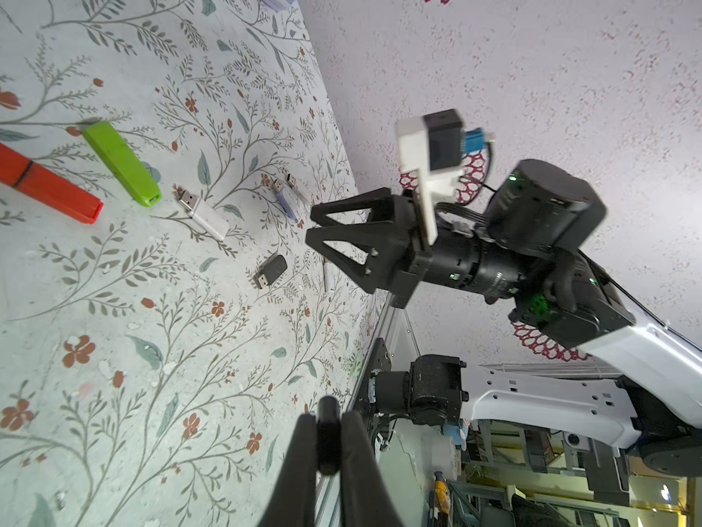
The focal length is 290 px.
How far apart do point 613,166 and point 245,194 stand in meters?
0.651

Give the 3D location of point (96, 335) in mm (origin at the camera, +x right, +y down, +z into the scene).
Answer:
(-160, 43, 177)

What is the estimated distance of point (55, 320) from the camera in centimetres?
16.0

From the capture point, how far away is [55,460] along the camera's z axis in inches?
5.95

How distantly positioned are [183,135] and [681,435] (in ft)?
2.015

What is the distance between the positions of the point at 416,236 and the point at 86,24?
0.288 metres

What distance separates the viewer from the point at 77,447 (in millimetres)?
160

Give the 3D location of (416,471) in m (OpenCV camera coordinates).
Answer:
(0.143, 0.436, 0.670)

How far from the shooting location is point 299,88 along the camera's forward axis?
483mm

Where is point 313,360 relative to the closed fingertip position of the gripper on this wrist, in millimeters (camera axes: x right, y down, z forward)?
(-46, 70, 294)

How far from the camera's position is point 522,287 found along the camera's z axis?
281mm

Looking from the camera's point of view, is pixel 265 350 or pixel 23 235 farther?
pixel 265 350

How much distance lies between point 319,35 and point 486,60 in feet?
1.079

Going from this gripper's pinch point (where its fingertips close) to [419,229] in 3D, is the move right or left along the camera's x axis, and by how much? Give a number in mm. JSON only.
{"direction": "right", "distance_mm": 64}

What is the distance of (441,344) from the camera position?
2.770 ft

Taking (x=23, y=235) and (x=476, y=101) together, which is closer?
(x=23, y=235)

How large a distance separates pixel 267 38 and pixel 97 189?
34.8 cm

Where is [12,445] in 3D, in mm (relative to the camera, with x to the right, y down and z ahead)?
(-168, 85, 137)

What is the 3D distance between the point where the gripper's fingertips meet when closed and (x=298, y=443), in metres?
0.022

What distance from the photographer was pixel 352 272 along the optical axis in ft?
0.880

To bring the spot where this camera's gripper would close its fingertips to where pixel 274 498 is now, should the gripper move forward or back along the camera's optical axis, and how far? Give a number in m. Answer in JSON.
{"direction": "back", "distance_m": 0.035}

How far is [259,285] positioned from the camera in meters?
0.316

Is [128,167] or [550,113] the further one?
[550,113]

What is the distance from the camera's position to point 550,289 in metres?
0.270

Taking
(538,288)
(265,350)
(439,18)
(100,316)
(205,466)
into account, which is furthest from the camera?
(439,18)

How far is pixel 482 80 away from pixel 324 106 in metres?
0.299

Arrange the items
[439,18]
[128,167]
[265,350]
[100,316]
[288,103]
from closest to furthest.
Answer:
[100,316], [128,167], [265,350], [288,103], [439,18]
